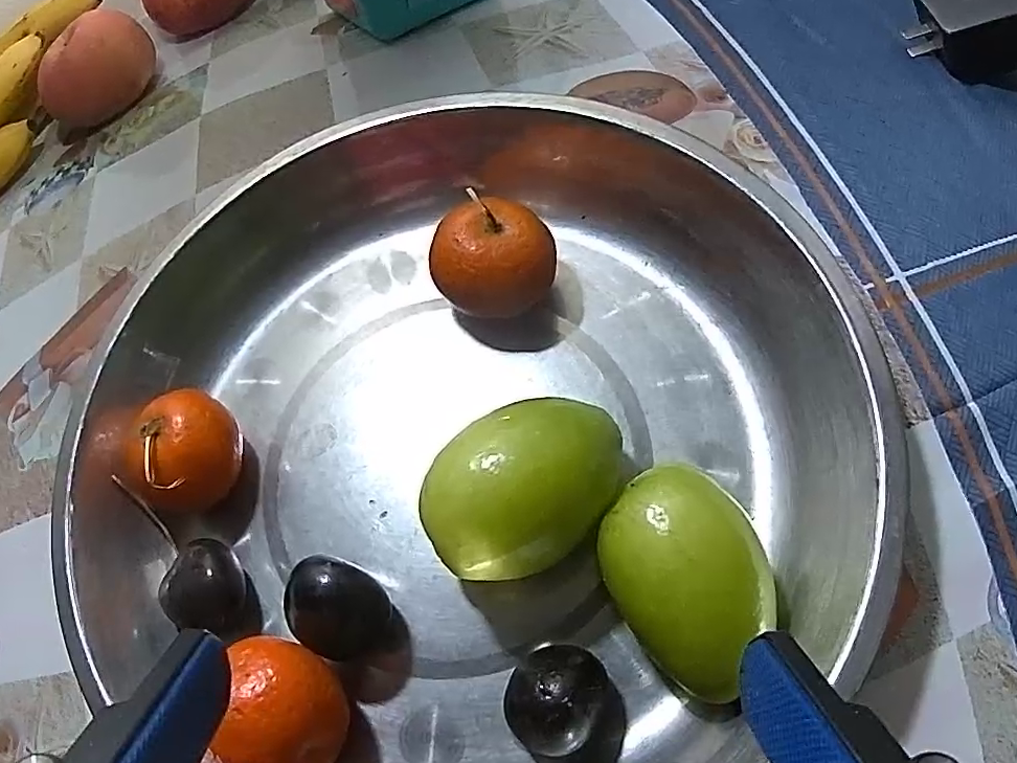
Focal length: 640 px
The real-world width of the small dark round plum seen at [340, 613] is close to 1 inch.
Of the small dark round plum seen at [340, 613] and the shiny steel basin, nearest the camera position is the small dark round plum.
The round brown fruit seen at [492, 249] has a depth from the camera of 7 inches.
